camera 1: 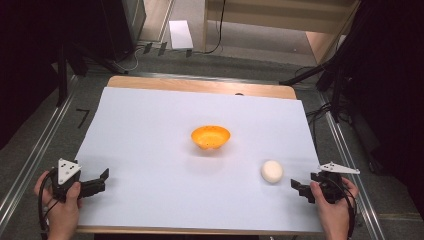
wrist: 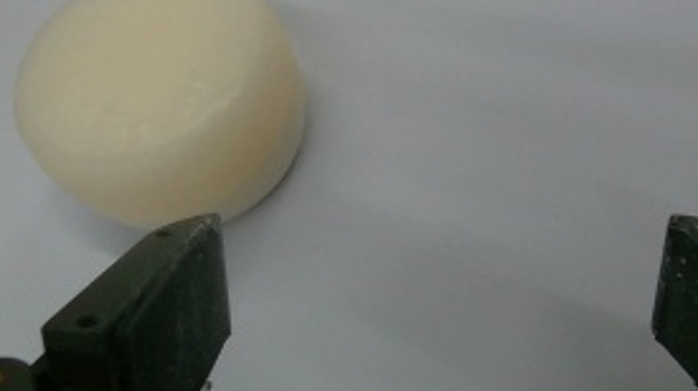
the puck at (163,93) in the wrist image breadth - 0.065m.
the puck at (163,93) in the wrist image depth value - 0.119m.
